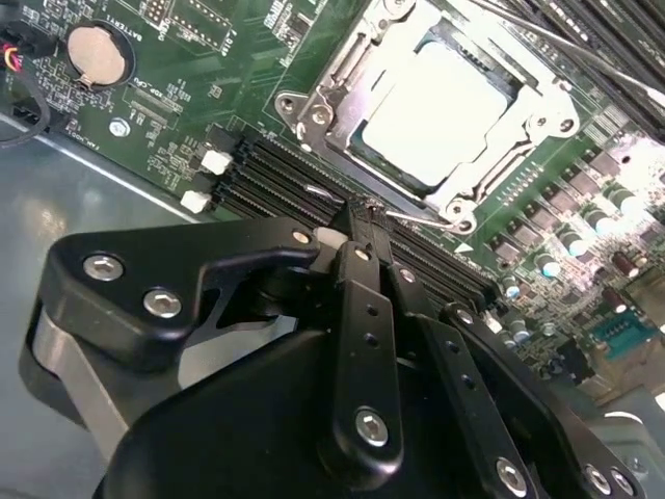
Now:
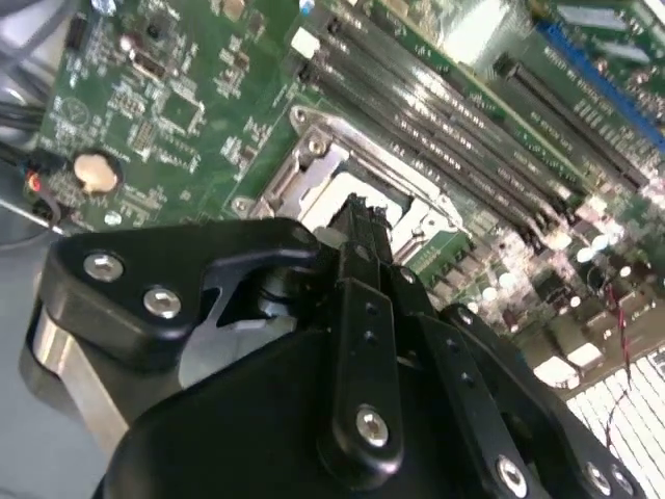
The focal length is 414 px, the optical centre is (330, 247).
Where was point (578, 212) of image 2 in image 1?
out of view
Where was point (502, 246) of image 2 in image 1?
[626, 160]
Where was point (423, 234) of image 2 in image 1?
[528, 141]
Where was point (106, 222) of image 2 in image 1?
[111, 134]
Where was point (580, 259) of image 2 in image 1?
out of view
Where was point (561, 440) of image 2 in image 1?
on the gripper
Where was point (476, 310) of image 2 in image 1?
[585, 248]
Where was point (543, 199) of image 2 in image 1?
out of view
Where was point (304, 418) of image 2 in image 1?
on the gripper
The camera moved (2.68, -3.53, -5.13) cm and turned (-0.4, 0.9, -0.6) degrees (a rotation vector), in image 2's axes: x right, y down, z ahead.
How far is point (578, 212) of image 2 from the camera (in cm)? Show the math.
Same point in image 1: out of view, so can't triangulate
Depth ≈ 19.5 cm
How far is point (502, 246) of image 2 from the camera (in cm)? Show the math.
Same point in image 1: (626, 160)
Lens distortion: small
Corrected for the turn = (626, 160) rotated by (0.4, -0.9, 0.6) degrees = (618, 161)
Shift in x = 618 - 502 = 116 px
Pixels from centre = 618 - 330 = 288 px
Depth = (focal length × move right - pixels from centre × move ahead) / shift = (414 × 2.68 - 288 × (-5.13)) / 116 = (1109.52 - (-1477.44)) / 116 = 2586.96 / 116 = 22.3 cm
